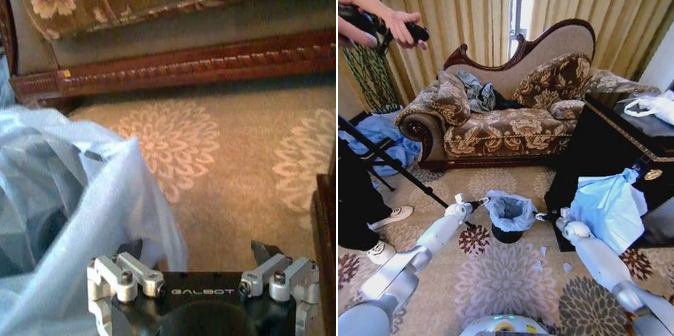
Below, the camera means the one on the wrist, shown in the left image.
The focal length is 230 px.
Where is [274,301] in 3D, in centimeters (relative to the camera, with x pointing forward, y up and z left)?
(11.9, -5.5, -5.8)

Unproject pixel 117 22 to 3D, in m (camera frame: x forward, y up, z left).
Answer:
(0.664, 0.312, 0.144)

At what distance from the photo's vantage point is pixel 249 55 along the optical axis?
0.661m

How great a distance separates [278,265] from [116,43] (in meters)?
0.780

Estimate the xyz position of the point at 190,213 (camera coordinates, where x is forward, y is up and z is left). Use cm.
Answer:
(54.2, -8.2, -5.3)

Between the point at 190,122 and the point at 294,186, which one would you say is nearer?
the point at 294,186

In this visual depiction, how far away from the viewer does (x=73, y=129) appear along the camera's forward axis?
0.299m

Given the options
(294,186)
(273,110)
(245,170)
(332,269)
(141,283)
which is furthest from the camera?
(273,110)

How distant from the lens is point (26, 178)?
0.321 meters

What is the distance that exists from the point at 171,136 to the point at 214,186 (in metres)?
0.236

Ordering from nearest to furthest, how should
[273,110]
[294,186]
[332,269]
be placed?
[332,269]
[294,186]
[273,110]

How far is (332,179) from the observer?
0.383 meters

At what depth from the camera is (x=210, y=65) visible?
710 mm

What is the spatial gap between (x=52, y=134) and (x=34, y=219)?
8.7 cm

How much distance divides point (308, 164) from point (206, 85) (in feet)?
1.524

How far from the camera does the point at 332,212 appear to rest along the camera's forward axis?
0.363 metres

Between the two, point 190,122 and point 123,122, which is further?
point 123,122

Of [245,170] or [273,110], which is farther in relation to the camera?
[273,110]

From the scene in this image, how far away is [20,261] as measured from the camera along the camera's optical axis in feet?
0.978

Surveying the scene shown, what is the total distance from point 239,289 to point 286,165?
0.504m

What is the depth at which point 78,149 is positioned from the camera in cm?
29.3

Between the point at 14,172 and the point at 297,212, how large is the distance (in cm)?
51.3

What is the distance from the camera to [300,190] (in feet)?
1.643
